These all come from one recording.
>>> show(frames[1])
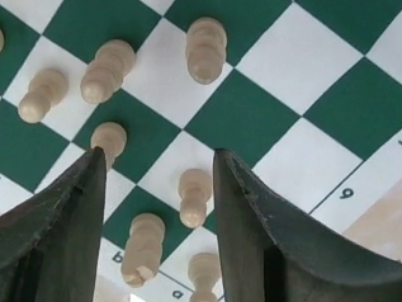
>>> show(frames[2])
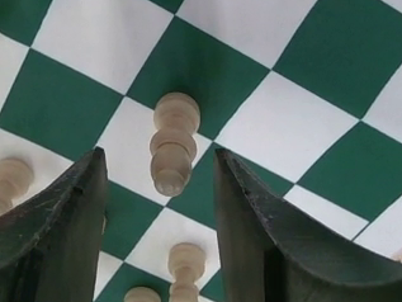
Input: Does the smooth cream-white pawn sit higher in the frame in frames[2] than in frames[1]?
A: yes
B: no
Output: A
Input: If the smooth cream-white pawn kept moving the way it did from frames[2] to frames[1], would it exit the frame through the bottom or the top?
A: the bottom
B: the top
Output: A
